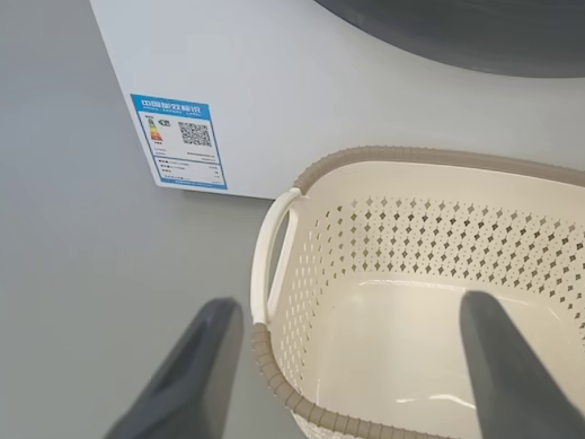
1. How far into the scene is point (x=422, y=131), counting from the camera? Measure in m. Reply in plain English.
Along the camera's viewing axis, point (x=422, y=131) is 0.422 meters out.
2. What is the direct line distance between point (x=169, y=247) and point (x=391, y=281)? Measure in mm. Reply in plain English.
Point (x=169, y=247) and point (x=391, y=281) sit about 207 millimeters from each other.
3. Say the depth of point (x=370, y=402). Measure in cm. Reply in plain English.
Relative to the camera, point (x=370, y=402) sits at a depth of 42.4 centimeters.
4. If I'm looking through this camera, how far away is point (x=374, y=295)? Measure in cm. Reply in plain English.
The camera sees point (x=374, y=295) at a depth of 48.3 centimeters.
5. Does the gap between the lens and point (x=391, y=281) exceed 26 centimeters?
Yes
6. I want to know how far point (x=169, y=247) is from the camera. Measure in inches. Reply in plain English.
Point (x=169, y=247) has a depth from the camera of 20.8 inches.
